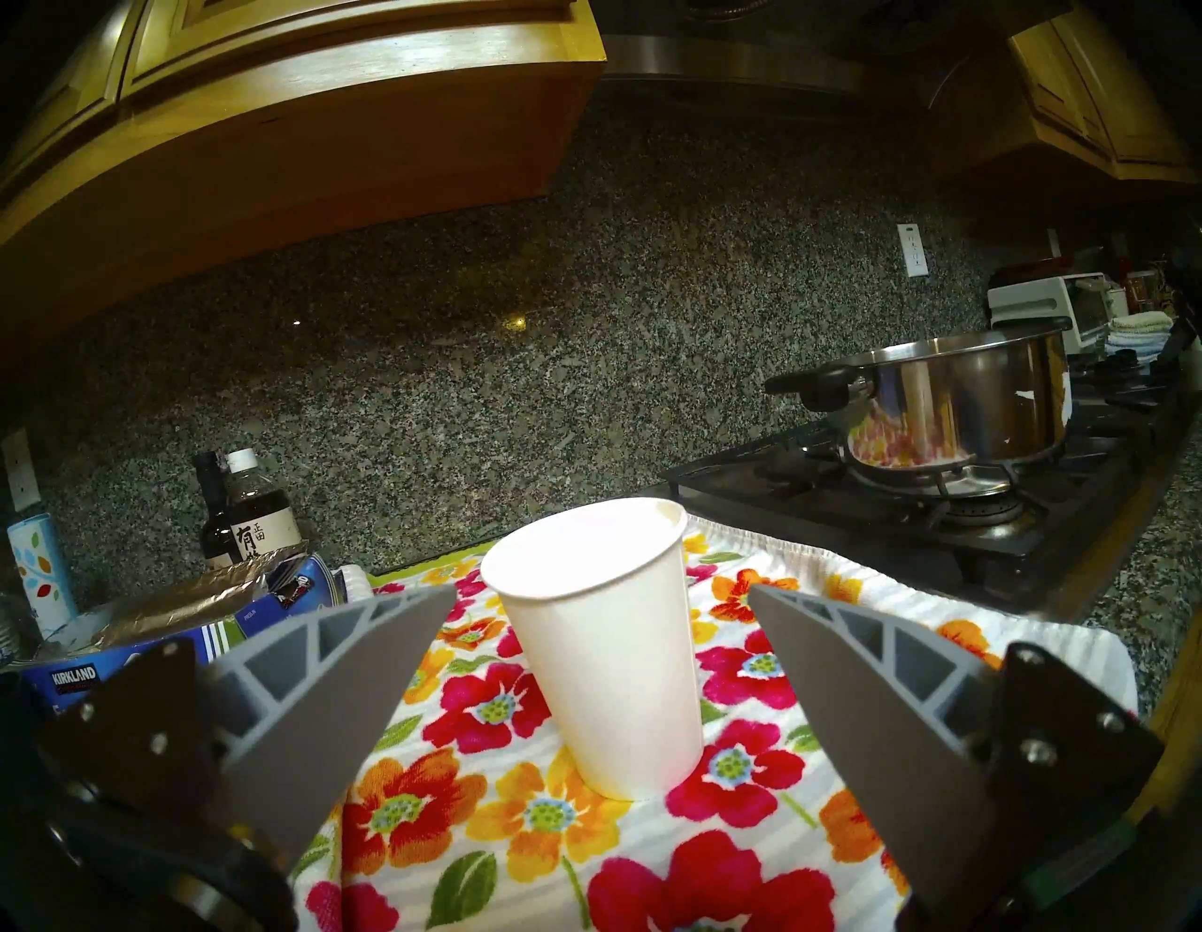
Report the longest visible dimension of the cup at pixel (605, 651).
~12.5 cm
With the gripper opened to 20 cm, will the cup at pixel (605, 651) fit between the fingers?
yes
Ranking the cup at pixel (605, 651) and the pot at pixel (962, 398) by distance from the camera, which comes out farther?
the pot
